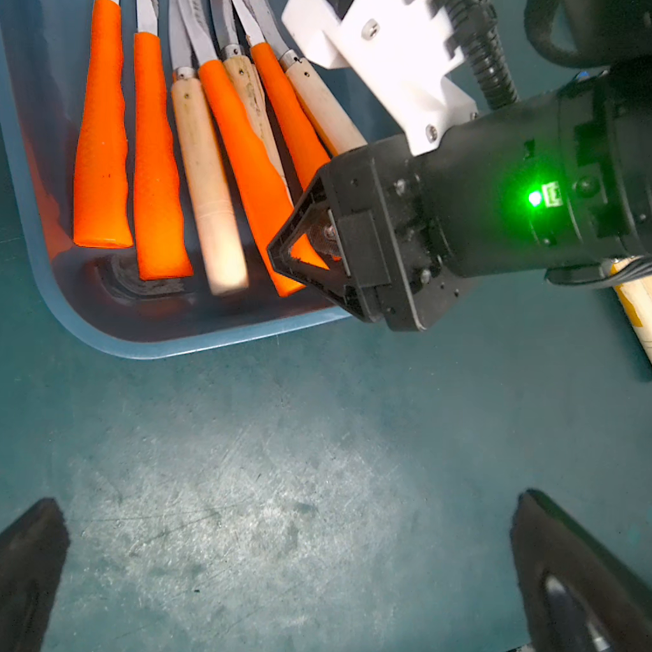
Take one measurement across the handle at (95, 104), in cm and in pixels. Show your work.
Actual span ≈ 13.5 cm
Edge pixels: (91, 23), (103, 247)
Span in the image = √((103 - 91)² + (247 - 23)²) = 224 px
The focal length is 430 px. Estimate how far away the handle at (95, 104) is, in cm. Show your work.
Depth = focal length · actual span / span in the image = 430 · 13.5 / 224 = 25.9 cm
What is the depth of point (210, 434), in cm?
28.5
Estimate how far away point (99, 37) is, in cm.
26.6
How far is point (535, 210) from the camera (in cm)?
13.5
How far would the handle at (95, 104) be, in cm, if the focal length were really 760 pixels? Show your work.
Depth = focal length · actual span / span in the image = 760 · 13.5 / 224 = 45.8 cm
